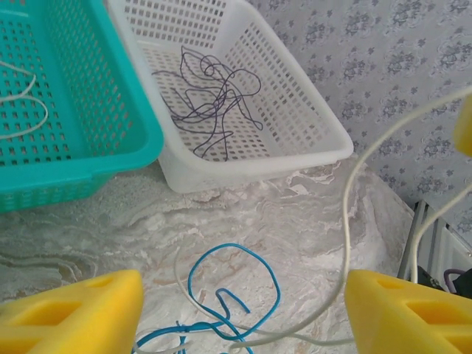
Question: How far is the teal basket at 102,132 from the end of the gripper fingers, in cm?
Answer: 24 centimetres

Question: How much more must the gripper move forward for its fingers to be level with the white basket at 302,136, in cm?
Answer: 35 centimetres

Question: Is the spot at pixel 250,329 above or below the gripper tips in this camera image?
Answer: below

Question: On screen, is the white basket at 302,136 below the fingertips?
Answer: no

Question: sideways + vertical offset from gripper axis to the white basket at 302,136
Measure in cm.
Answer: 9 centimetres to the right / 6 centimetres down

